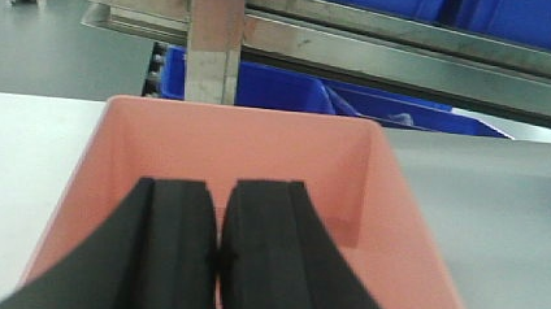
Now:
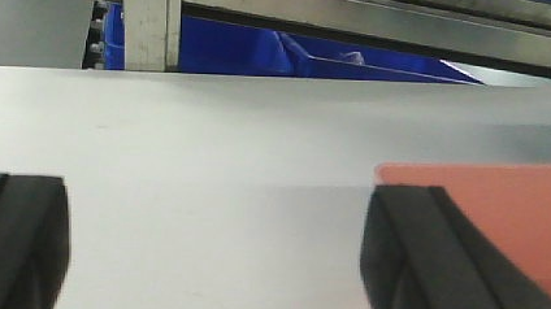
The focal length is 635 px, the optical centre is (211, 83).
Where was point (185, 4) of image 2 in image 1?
[244, 49]
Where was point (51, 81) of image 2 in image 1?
hidden
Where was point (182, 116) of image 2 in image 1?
hidden
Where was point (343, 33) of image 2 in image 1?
[395, 83]
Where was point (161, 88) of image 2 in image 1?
hidden
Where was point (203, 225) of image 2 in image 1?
hidden
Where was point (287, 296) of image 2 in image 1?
out of view
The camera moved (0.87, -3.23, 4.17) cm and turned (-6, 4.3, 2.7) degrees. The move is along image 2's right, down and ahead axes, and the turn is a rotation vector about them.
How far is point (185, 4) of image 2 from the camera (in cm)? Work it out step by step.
Match in image 1: (244, 49)
Lens distortion: small
With the camera's turn undone = (244, 49) rotated by (6, -4.3, -2.7) degrees = (193, -19)
Parallax in y = -19 - 4 = -23 px
Pixels from centre = -19 - 83 = -102 px
Depth = (focal length * move down - pixels from centre * move ahead) / parallax = (635 * (-3.23) - (-102) * 4.17) / (-23) = (-2051.05 - (-425.34)) / (-23) = -1625.71 / (-23) = 70.7 cm
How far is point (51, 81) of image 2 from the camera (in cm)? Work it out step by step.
Match in image 1: hidden, so can't triangulate
Depth by eye ≈ 66.9 cm
